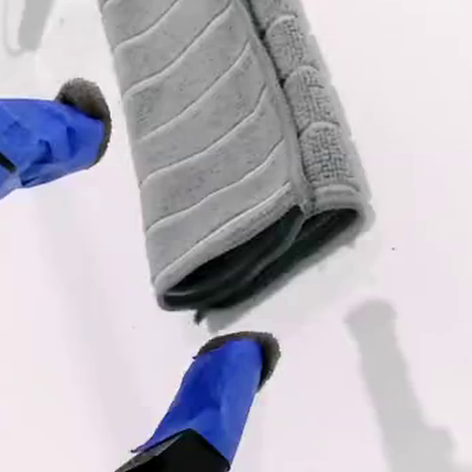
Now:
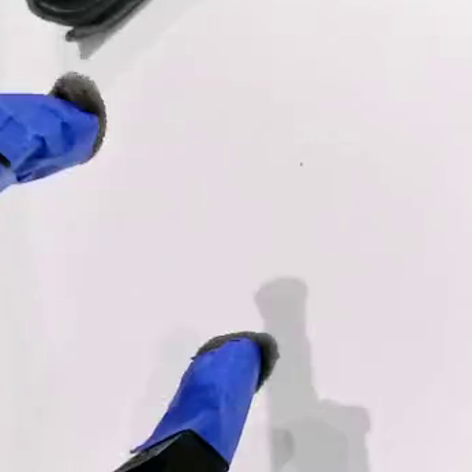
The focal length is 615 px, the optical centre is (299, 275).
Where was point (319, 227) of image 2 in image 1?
[431, 302]
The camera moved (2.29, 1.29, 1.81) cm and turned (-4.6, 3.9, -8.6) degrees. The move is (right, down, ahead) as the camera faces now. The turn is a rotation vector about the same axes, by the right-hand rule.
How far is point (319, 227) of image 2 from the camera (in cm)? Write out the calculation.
Match in image 1: (431, 302)
Lens distortion: small
Without the rotation = (431, 302) rotated by (4.6, -3.9, 8.6) degrees = (386, 269)
Parallax in x = 386 − 319 = 67 px
Pixels from centre = 386 − 299 = 87 px
Depth = (focal length × move right − pixels from centre × move ahead) / parallax = (615 × 2.29 − 87 × 1.81) / 67 = (1408.35 − 157.47) / 67 = 1250.88 / 67 = 18.7 cm
